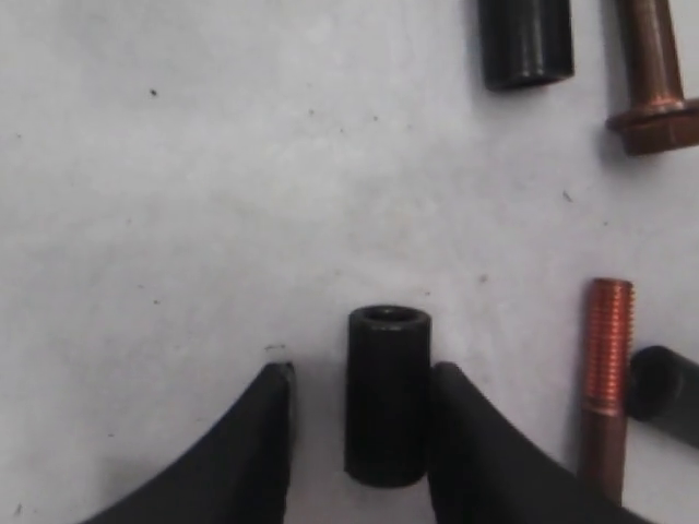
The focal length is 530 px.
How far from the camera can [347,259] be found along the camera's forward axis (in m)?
0.125

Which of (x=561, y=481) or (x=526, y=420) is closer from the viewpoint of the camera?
(x=561, y=481)

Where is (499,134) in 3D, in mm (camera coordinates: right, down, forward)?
(34, -24, 125)

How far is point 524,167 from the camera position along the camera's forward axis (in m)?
0.127

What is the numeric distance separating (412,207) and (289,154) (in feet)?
0.101

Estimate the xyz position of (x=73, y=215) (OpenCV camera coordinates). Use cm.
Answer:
(-6.0, -0.5, 11.6)

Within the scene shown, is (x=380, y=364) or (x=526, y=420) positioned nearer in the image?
(x=380, y=364)

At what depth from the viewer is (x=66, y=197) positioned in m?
0.115

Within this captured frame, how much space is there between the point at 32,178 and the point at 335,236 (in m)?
0.065

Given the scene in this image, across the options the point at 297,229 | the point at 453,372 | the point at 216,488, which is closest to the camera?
the point at 216,488

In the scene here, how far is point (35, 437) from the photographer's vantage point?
0.123 metres

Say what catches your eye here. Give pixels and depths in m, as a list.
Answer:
- sleeve (386,438): 0.103 m

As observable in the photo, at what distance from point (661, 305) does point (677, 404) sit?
0.025 meters

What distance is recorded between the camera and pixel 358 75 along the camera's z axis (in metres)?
0.118

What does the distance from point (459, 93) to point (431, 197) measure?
0.024 m

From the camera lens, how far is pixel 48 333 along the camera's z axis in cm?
11.9

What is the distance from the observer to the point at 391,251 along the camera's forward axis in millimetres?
126

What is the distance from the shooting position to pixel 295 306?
0.126 meters
